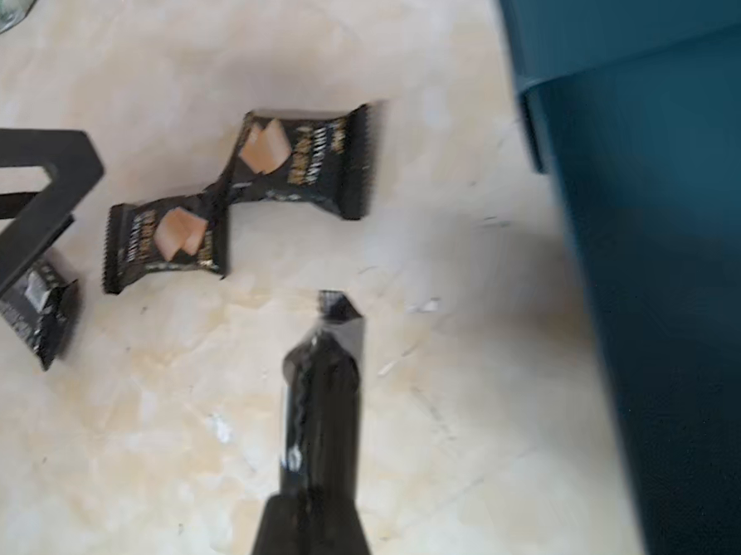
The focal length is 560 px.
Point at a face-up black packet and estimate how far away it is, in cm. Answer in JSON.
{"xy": [41, 304], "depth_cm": 33.0}
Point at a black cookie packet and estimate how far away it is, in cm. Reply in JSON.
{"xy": [300, 156], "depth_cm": 28.4}
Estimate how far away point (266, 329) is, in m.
0.28
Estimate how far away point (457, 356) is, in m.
0.24
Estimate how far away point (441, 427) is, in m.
0.23
